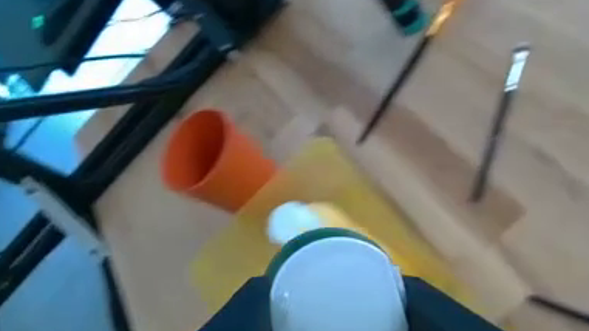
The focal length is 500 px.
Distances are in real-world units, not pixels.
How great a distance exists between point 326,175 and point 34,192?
440mm

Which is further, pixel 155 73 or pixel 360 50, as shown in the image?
pixel 155 73

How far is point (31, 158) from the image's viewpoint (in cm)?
68.6

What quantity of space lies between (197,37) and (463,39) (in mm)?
400

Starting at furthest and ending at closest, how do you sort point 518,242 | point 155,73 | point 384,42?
point 155,73 > point 384,42 > point 518,242

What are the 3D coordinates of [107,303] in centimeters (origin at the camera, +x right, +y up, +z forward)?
(-24.7, -18.3, 64.4)

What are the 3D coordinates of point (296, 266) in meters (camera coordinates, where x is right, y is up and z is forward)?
(0.000, -0.019, 0.095)

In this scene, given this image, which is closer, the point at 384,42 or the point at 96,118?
the point at 384,42

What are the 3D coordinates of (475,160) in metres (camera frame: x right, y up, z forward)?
(0.160, 0.004, 0.445)

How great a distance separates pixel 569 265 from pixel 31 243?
761 mm

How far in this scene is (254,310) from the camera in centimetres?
8.3

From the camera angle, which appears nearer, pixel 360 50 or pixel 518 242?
pixel 518 242

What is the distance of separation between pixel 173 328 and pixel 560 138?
438mm

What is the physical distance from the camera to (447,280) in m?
0.410

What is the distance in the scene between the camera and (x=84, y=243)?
0.693m

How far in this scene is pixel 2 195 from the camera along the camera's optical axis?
9.914 feet

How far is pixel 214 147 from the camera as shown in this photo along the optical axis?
513mm

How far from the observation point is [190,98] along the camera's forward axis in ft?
2.410

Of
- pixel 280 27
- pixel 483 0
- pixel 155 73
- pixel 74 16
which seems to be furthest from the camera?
pixel 74 16

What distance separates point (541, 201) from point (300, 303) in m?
0.362

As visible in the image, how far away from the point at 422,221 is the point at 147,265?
362 millimetres

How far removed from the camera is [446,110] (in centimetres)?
48.5

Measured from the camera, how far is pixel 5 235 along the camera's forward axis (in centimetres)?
278.4
